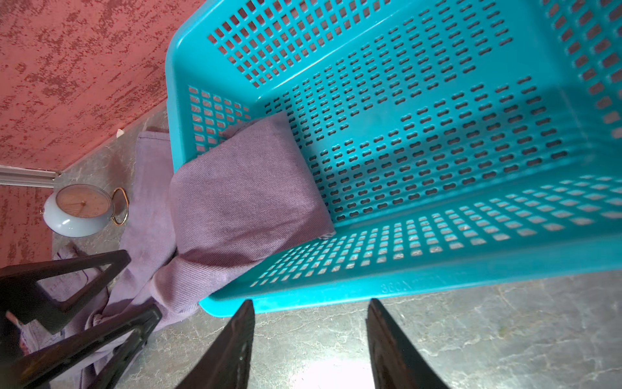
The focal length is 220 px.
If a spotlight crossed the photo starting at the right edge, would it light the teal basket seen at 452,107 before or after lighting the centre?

before

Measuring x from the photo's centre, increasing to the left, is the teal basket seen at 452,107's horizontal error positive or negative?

negative

